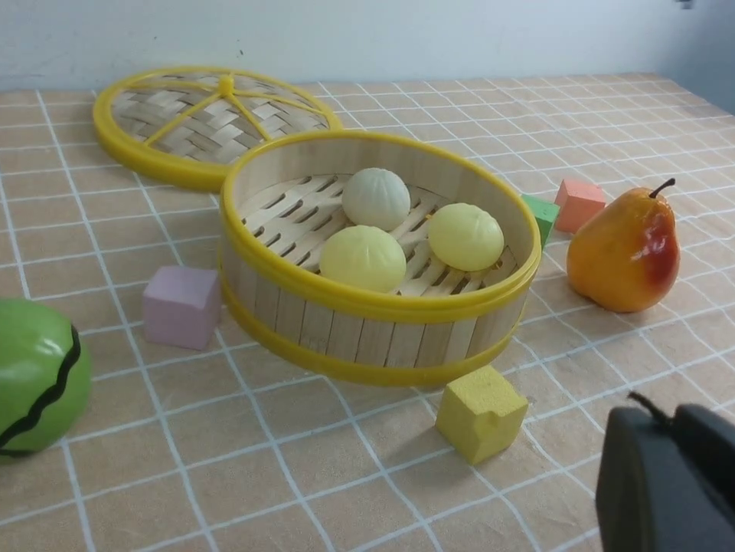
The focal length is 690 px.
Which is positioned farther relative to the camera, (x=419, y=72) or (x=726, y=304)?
(x=419, y=72)

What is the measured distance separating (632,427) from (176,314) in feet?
1.108

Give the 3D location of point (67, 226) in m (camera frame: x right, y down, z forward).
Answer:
(-0.210, -0.035, 0.497)

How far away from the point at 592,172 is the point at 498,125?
130mm

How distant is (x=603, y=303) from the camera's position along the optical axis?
53.2 cm

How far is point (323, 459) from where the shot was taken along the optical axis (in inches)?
14.59

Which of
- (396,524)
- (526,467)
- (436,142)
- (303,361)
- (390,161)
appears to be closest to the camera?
(396,524)

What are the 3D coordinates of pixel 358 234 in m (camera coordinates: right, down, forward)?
(-0.006, -0.026, 0.442)

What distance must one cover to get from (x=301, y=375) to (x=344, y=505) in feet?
0.312

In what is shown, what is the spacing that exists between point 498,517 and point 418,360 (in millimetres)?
103

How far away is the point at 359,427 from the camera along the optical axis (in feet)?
1.293

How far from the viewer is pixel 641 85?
110.9 centimetres

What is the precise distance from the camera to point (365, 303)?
388mm

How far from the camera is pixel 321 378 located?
1.381 ft

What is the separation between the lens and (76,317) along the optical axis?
1.399ft

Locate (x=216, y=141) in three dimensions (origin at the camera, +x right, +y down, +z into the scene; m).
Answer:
(-0.127, -0.113, 0.589)

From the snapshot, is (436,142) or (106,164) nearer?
(106,164)

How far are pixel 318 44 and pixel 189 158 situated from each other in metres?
0.289

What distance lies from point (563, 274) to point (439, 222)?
149mm

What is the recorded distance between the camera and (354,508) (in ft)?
1.142

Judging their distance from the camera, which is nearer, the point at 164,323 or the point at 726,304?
the point at 164,323

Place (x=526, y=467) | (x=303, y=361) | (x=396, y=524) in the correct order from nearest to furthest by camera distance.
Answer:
(x=396, y=524)
(x=526, y=467)
(x=303, y=361)

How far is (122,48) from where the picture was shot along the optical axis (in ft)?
2.238
